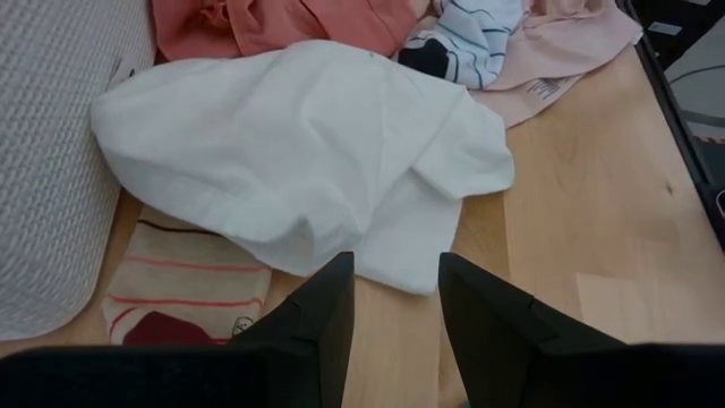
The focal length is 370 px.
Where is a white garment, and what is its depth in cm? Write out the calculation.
Position in the image: (313, 151)
Edges: (122, 84), (458, 211)
Apparent size = √((458 − 122)² + (211 − 84)²) = 359 px
Actual size ≈ 19.4 cm
Distance = focal length × actual size / apparent size = 370 × 19.4 / 359 = 20.0 cm
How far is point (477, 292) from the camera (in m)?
0.079
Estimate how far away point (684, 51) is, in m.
0.568
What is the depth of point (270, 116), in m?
0.181
